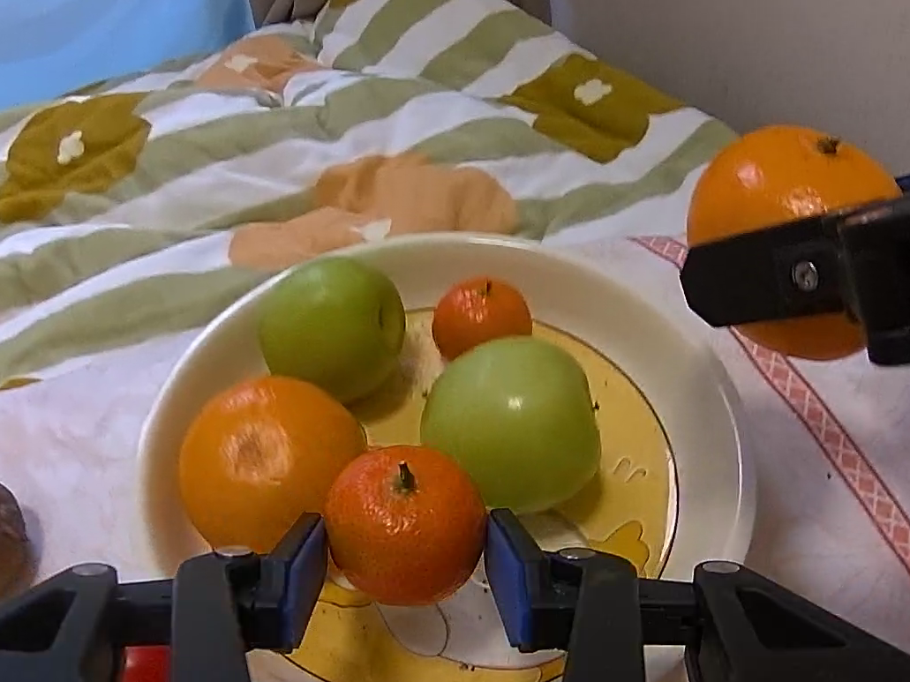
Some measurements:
Pushing the small tangerine to the mandarin moves it, in depth from the camera, closer
The pale cloth near (861, 474) is the target; the vertical direction the small tangerine needs to travel in the image is down.
compared to the cream plate near (710, 385), the mandarin is more to the left in this shot.
depth from camera, the mandarin vs the pale cloth near (861, 474): closer
If the small tangerine were picked up and set down at the pale cloth near (861, 474), it would have traveled across the image to the right.
toward the mandarin, the camera-relative depth direction for the cream plate near (710, 385): closer
